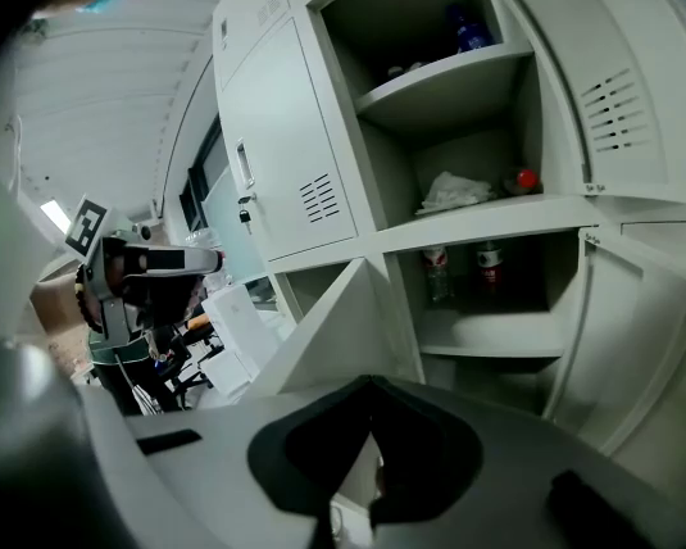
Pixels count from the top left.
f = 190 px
| the surface at (240, 276) camera distance | 255.8 cm |
| the surface at (399, 230) z-depth | 23.7 cm |
| the surface at (323, 290) distance from the surface at (240, 276) | 241.1 cm |
| depth reading for the surface at (190, 308) | 21.2 cm |
| measured depth of the surface at (275, 259) | 43.3 cm |
| Distance (the surface at (190, 308), the surface at (275, 259)) | 23.6 cm |
| 3D distance between the surface at (236, 219) and the surface at (399, 230) | 229.1 cm |
| the surface at (323, 290) distance to camera | 56.4 cm |
